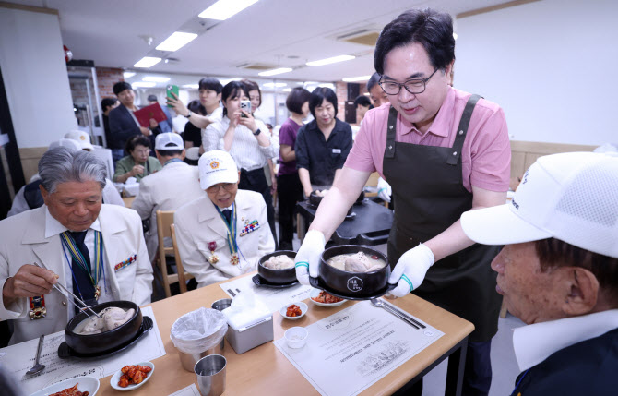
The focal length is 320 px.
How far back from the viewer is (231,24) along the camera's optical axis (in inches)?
203

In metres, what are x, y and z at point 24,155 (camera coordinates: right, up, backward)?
(-3.88, 0.58, -4.30)

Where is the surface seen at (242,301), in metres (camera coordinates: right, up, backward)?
(-0.25, -0.38, -1.17)

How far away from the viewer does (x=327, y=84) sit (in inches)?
519

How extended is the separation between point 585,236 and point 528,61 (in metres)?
4.92

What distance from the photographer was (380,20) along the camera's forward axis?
4980 mm

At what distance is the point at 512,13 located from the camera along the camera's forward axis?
438 cm

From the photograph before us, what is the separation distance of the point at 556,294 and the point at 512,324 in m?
2.51

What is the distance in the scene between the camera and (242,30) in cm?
554

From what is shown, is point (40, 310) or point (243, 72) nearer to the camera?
point (40, 310)

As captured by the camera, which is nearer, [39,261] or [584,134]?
[39,261]

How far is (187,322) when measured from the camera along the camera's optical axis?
1062 millimetres

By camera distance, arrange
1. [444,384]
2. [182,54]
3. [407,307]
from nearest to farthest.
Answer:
[407,307], [444,384], [182,54]

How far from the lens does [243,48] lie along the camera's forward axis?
6914 millimetres

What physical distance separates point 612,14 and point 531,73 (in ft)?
3.03

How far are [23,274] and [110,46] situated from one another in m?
6.96

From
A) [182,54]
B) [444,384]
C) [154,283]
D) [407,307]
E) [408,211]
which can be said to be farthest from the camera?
[182,54]

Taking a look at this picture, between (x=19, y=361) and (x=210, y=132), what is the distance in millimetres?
2483

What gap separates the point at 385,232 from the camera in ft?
7.22

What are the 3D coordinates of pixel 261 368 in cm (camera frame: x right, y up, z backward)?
(-15, -56, -103)

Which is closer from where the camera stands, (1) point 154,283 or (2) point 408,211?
(2) point 408,211

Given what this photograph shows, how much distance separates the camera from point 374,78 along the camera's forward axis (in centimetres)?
302

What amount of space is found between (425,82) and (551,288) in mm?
824
